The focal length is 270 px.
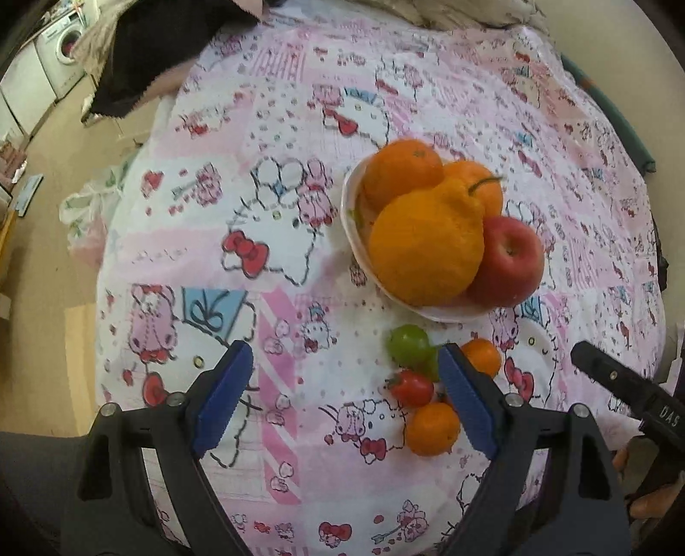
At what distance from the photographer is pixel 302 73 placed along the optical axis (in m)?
0.316

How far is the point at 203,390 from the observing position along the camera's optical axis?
7.7 cm

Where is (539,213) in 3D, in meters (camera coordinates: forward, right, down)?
(0.313, 0.301, -0.098)

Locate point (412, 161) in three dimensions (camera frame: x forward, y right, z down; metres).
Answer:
(0.191, 0.055, -0.092)

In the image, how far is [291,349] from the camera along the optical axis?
189mm

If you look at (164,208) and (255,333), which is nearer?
(255,333)

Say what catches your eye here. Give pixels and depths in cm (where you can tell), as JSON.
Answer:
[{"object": "white bowl", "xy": [352, 222], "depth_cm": 22.4}, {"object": "washing machine", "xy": [63, 54]}, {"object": "pink cartoon-cat cloth", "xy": [278, 222], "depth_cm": 22.3}, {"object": "red apple", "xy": [510, 260], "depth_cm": 17.4}]

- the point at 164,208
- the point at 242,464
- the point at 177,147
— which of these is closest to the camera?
the point at 242,464

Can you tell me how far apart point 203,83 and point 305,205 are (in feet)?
0.859

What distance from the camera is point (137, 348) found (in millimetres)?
156

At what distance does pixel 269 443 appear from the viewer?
162 millimetres

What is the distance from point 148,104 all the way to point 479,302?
0.496 metres

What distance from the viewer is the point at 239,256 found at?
197 millimetres

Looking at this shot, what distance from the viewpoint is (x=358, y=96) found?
31.8 centimetres

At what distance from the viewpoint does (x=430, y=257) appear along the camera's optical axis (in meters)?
0.157

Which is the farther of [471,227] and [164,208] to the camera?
[164,208]

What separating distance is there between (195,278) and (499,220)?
246 millimetres

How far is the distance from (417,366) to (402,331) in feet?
0.103
